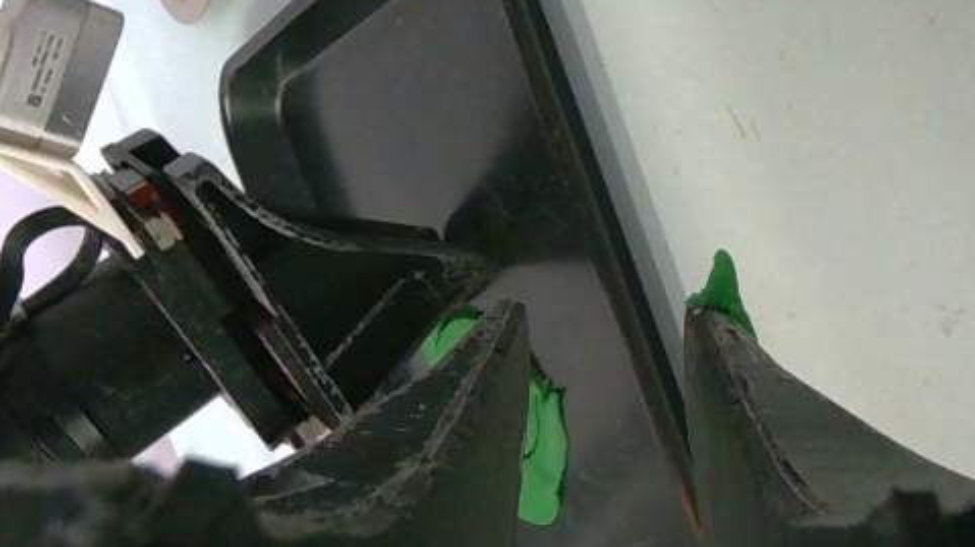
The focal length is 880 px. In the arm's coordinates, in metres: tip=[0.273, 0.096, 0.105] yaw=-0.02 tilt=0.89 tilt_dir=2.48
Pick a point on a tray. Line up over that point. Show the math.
Tray: pixel (399, 110)
Where the gripper would land: (892, 167)
Offset right in the image ≈ -0.212 m
Offset up in the image ≈ -0.027 m, after correcting for the viewing angle (in raw pixels, the point is above the landing spot)
Image right, in the arm's axes = (cos(yaw), sin(yaw)) = (cos(-0.02), sin(-0.02)) = (1.000, -0.020)
Image up, in the arm's axes = (-sin(yaw), cos(yaw)) = (0.020, 1.000)
Move = offset right × image right + offset up × image up = -0.212 × (1.000, -0.020) + (-0.027) × (0.020, 1.000) = (-0.213, -0.023) m
Goal = tip + move = (0.273, 0.096) + (-0.213, -0.023) = (0.060, 0.073) m
Length of the move = √((-0.213)² + (-0.023)²) = 0.214 m
Lined up already (within 0.02 m)? 0.214 ≥ 0.02, so no
